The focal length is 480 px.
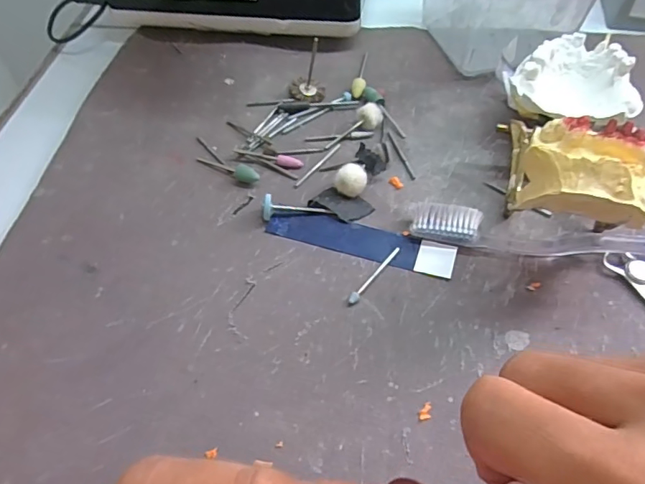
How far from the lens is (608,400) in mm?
113

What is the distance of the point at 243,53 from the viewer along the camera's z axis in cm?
36.7

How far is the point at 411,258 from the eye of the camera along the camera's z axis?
0.257m

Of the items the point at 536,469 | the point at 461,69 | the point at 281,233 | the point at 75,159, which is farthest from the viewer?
the point at 461,69

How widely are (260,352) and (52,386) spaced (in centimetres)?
9.6

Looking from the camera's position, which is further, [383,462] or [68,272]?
[68,272]

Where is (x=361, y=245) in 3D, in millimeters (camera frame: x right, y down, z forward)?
(21, 2, 262)

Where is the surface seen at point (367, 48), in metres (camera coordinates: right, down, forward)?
(0.034, -0.147, 0.365)

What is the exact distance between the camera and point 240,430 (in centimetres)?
20.7

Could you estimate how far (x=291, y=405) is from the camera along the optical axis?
213 mm

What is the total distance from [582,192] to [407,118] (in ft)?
0.494

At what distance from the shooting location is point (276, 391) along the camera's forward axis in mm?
217

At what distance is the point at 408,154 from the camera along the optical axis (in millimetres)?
304

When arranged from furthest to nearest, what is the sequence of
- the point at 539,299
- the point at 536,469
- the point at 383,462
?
the point at 539,299 → the point at 383,462 → the point at 536,469

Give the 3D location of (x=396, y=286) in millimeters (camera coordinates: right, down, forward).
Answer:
(38, 23, 247)

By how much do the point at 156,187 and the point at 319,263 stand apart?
0.374ft

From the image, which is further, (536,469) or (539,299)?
(539,299)

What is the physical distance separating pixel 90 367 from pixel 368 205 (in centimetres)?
16.6

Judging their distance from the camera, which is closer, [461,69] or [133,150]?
[133,150]

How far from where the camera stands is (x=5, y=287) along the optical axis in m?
0.251

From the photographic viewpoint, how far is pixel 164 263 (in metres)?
0.259

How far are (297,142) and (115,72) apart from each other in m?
0.154

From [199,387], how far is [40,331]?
8.9cm
